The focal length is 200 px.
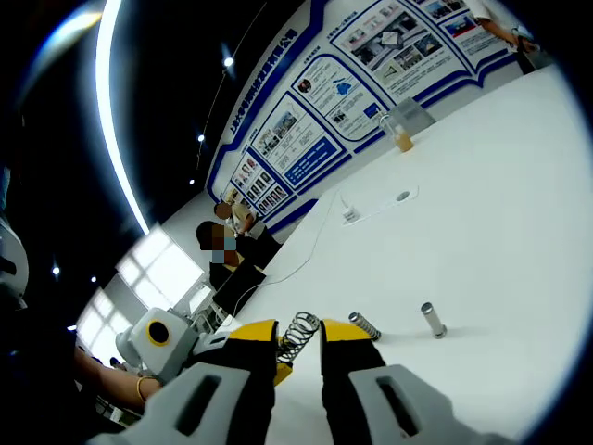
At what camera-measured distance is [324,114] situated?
200.9 centimetres

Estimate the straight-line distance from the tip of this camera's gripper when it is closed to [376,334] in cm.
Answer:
14.2

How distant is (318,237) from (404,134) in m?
0.56

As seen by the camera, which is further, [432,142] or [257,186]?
[257,186]

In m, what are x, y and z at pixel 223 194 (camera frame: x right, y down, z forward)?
(-1.803, -0.830, 4.331)

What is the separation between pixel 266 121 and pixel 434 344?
114.46 inches

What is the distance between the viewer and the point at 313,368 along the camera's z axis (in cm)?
23.8

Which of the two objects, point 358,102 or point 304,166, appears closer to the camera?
point 358,102

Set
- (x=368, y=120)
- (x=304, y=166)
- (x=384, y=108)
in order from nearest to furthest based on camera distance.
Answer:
(x=384, y=108) → (x=368, y=120) → (x=304, y=166)

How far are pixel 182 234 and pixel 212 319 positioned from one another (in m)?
2.91

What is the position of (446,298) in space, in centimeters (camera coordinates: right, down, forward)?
(17.3, 8.2, 17.2)

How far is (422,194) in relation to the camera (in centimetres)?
37.7

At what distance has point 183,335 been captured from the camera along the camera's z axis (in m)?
0.16

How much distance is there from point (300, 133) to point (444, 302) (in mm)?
2570

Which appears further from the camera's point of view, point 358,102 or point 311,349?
point 358,102

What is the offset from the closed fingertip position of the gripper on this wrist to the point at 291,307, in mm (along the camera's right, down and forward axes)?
(-24, 127, 320)

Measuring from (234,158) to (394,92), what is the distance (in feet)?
9.36

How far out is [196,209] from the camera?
4.60m

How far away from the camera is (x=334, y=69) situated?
154.8 cm

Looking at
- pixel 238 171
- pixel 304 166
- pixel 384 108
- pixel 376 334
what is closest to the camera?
pixel 376 334

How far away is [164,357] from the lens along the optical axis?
0.12 meters

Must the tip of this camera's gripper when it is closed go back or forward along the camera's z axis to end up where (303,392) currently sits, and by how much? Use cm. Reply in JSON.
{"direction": "forward", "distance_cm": 8.0}

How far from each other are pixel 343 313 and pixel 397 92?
6.867 feet

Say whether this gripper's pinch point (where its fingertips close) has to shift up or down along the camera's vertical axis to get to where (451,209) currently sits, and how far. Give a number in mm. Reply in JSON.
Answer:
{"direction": "up", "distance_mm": 96}

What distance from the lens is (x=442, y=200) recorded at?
0.999 ft

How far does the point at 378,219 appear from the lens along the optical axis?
0.46m

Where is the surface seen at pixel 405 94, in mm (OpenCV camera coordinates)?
(1055, -1350, 1385)
